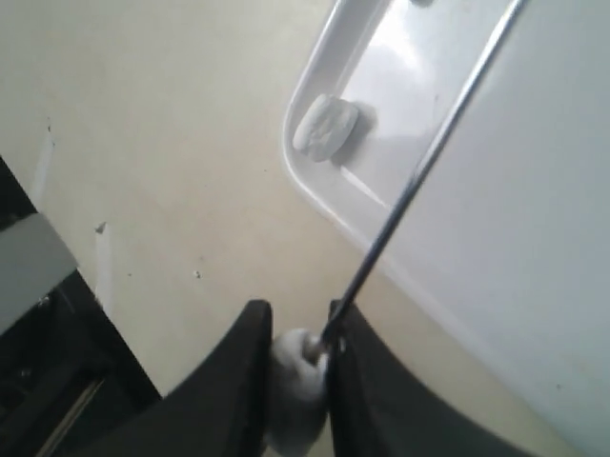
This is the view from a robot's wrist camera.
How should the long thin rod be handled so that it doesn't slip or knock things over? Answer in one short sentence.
Grip it firmly and move it slowly, keeping its free end clear of other things.
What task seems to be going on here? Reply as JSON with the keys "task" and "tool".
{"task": "using a held tool at or over a white tray", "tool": "long thin metal-looking rod"}
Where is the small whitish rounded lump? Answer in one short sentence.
It is inside the white tray, by its corner.
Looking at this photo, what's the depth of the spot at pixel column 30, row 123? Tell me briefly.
Its depth is about 38.5 centimetres.
